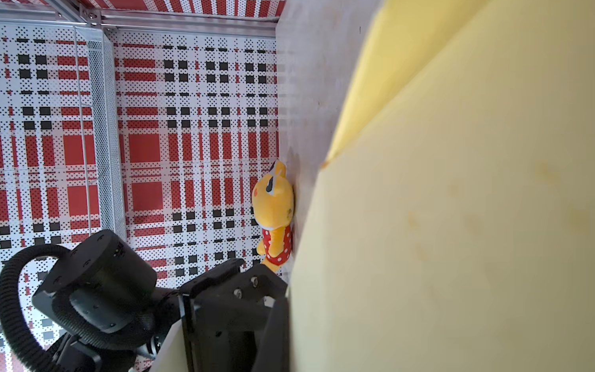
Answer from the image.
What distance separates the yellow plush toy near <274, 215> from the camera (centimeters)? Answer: 49.9
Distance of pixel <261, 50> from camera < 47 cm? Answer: no
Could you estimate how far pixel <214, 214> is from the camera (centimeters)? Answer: 71.9
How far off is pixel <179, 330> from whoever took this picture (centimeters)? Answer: 19.7
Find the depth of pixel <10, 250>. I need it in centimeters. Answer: 60.9
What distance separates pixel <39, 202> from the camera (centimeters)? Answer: 61.1
